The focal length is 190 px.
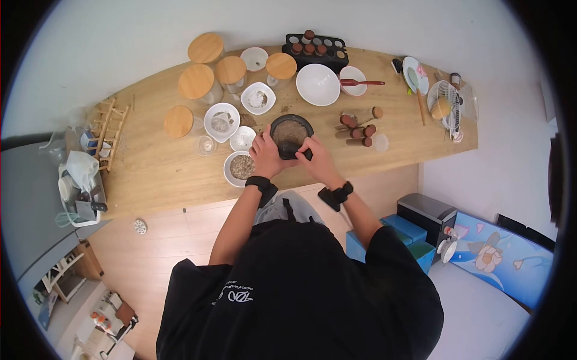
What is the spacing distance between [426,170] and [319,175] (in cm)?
191.3

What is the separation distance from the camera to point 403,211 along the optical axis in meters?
1.584

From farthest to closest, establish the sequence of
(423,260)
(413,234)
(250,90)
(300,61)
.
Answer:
(413,234) → (423,260) → (250,90) → (300,61)

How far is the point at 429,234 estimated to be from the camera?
120.1cm

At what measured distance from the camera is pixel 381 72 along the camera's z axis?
24.09 inches

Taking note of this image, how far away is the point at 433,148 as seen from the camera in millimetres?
721

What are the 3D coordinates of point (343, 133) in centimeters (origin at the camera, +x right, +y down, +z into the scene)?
(22.8, -16.7, 63.0)

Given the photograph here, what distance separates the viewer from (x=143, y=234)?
52.54 inches

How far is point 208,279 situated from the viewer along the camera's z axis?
26.8 centimetres

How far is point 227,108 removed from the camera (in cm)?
54.3

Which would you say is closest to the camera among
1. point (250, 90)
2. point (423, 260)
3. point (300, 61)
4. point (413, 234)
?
point (300, 61)

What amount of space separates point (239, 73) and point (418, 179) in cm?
216.6

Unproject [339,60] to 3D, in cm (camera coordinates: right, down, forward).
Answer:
(19.5, -40.1, 50.1)

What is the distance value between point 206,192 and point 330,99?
21.21 inches

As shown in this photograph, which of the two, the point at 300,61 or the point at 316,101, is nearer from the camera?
the point at 300,61

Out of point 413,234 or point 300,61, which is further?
point 413,234

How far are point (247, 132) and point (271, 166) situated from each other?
184 millimetres

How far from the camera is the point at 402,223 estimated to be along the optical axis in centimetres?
148.6

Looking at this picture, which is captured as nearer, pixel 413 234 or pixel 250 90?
pixel 250 90

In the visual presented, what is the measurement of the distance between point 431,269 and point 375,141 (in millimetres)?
1358

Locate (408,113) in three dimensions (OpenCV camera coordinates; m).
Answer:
(0.588, -0.305, 0.663)

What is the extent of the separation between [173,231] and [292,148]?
4.682 feet

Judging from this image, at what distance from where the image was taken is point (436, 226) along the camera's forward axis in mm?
1120
